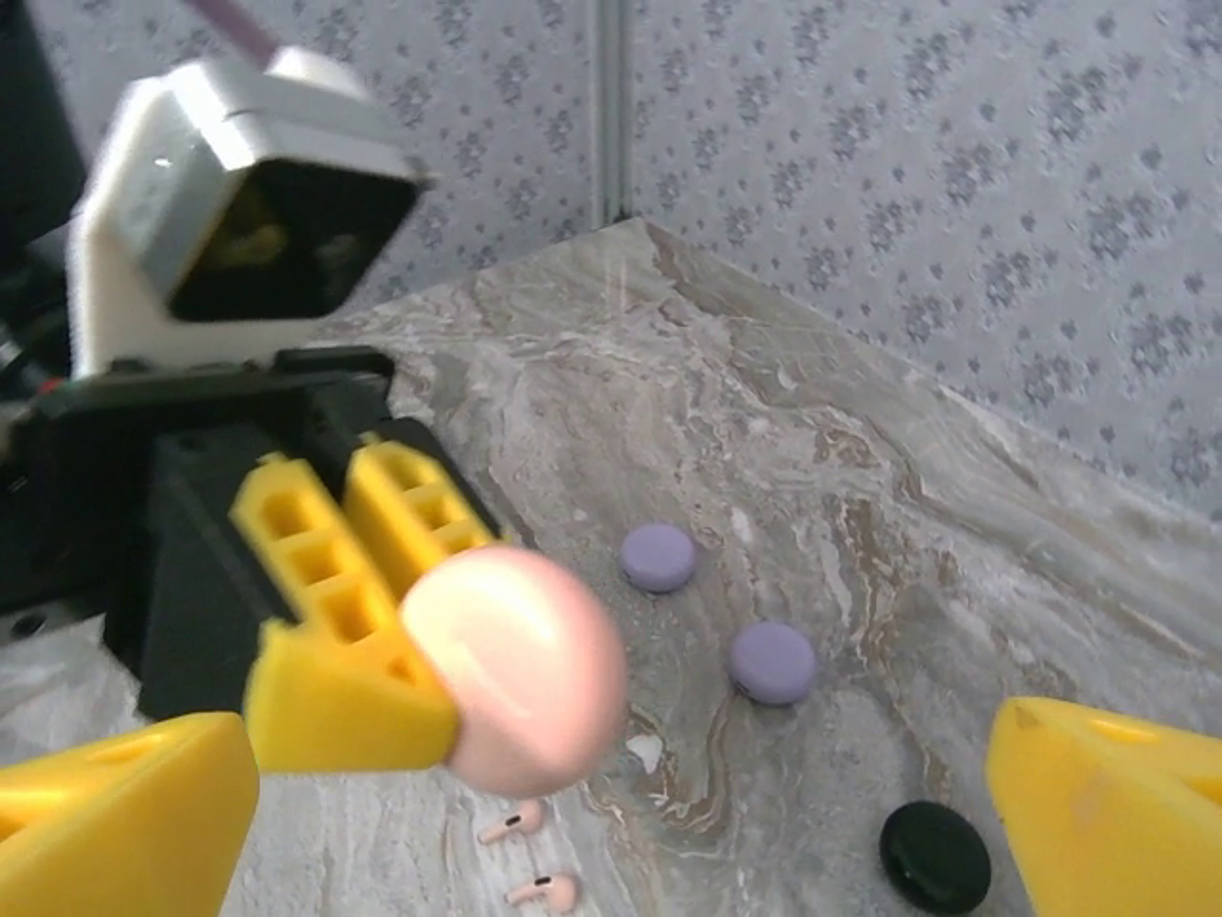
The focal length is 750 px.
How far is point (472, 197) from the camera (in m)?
0.828
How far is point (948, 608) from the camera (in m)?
0.471
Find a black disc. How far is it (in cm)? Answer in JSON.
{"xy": [936, 858], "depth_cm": 34.3}
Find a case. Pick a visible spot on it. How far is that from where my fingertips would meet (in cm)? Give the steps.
Where the fingertips would meet: at (621, 741), depth: about 9.3 cm
Case: at (516, 671), depth: about 13.4 cm
Forward = object depth - fingertip depth = 13.4 - 9.3 = 4.1 cm
Right of the fingertips: about -1.8 cm
Down from the fingertips: about 0.3 cm
Total distance = sqrt(forward^2 + right^2 + down^2) = sqrt(4.1^2 + (-1.8)^2 + 0.3^2) = 4.5 cm
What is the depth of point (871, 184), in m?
0.648
